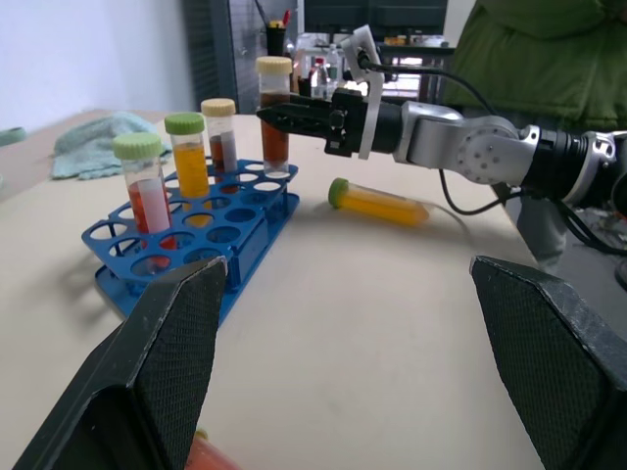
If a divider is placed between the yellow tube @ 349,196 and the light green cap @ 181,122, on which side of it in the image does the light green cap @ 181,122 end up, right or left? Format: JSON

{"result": "left"}

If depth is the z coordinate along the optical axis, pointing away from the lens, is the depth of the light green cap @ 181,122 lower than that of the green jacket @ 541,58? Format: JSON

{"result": "yes"}

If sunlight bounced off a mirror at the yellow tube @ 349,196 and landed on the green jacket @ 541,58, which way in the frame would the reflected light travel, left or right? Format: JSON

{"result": "right"}

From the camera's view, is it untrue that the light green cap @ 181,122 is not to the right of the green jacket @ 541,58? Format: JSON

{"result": "no"}

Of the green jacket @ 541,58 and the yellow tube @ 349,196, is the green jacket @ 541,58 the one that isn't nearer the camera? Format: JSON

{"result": "yes"}

